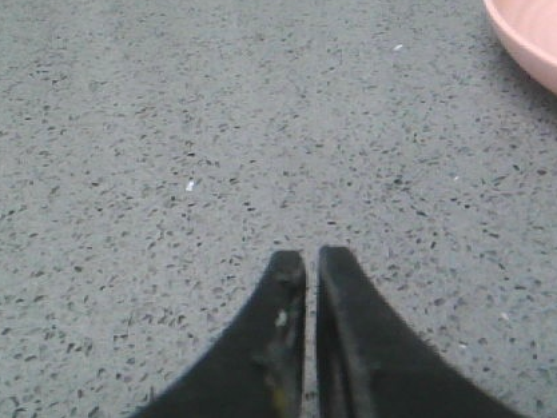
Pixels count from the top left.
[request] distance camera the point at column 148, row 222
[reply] Depth: 20.9 cm.
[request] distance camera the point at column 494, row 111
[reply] Depth: 24.0 cm.
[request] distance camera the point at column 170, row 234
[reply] Depth: 20.4 cm.
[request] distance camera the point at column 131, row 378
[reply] Depth: 16.6 cm.
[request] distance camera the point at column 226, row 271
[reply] Depth: 19.0 cm.
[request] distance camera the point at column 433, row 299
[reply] Depth: 17.4 cm.
